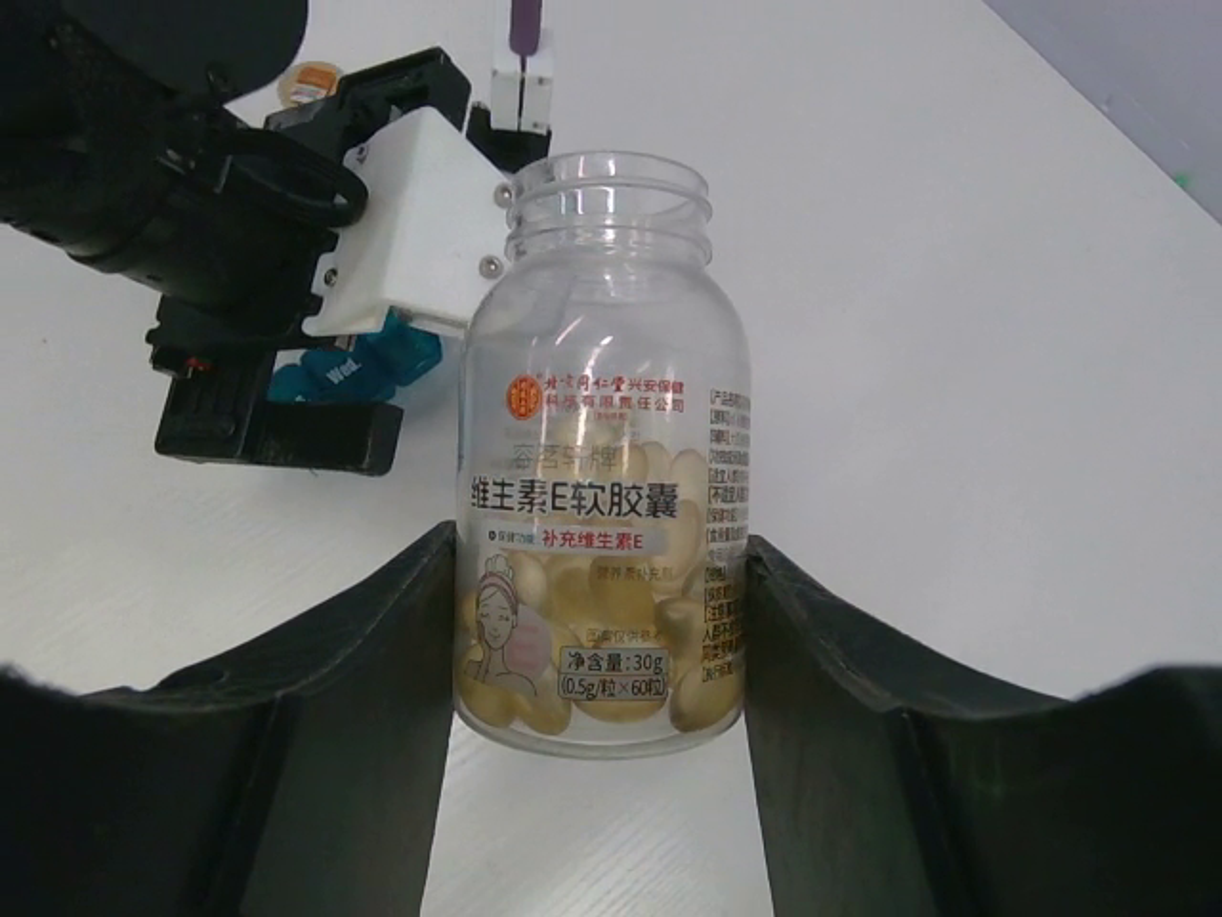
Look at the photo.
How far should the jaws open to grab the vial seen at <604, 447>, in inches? 1.8 in
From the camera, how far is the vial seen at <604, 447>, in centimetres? 10.8 cm
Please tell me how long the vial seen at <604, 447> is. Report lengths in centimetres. 9.1 cm
